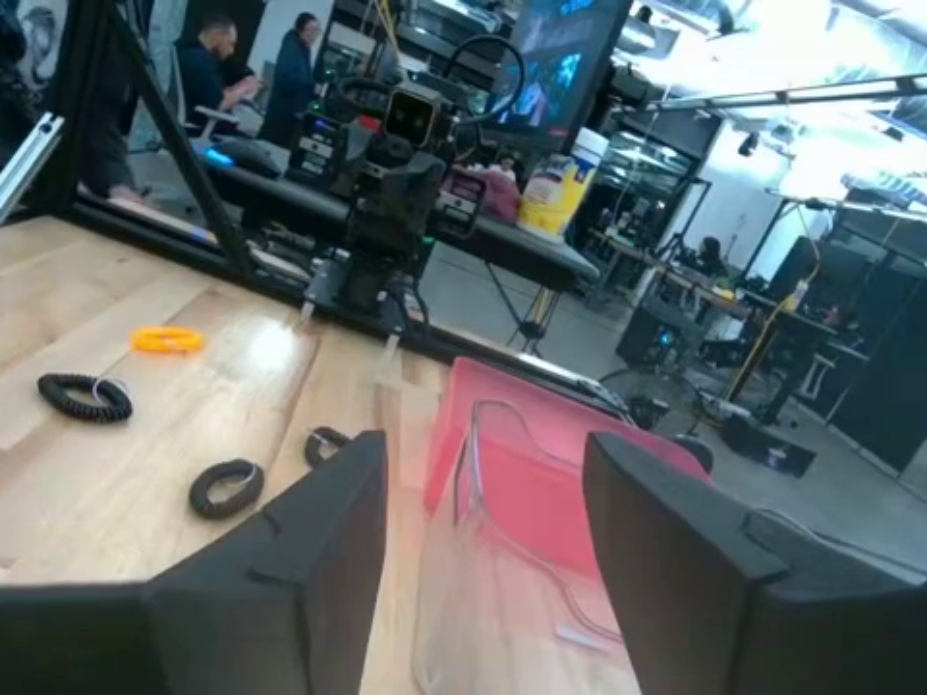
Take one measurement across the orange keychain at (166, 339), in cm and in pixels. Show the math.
True size ≈ 5.9 cm
Edge pixels: (132, 339), (203, 339)
Size in pixels = 203 - 132 = 71 px
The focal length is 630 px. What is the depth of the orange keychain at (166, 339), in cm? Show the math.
Distance from the camera = focal length · true size / size in pixels = 630 · 5.9 / 71 = 52.4 cm
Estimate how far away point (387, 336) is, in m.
0.76
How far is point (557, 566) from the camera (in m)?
0.46
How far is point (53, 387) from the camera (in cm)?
40.4
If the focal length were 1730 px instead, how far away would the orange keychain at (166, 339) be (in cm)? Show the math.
Distance from the camera = focal length · true size / size in pixels = 1730 · 5.9 / 71 = 143.8 cm
